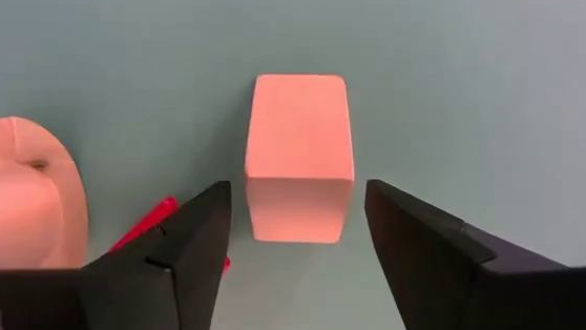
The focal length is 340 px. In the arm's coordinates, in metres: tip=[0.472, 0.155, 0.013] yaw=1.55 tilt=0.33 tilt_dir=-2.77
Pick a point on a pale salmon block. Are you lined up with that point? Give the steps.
Pale salmon block: pixel (297, 168)
Where the gripper would land: (306, 198)
Offset right in the picture: about -0.001 m
Offset up in the picture: about 0.012 m
Picture right, in the arm's axes = (cos(yaw), sin(yaw)) = (cos(1.55), sin(1.55)) = (0.021, 1.000)
Picture up, in the arm's axes = (-sin(yaw), cos(yaw)) = (-1.000, 0.021)
Move = offset right * picture right + offset up * picture up = -0.001 * (0.021, 1.000) + 0.012 * (-1.000, 0.021) = (-0.012, -0.001) m
Target = tip + move = (0.472, 0.155) + (-0.012, -0.001) = (0.460, 0.154) m
Length of the move = sqrt((-0.012)^2 + (-0.001)^2) = 0.012 m
Lined up (within 0.02 m)? 0.012 < 0.02, so yes
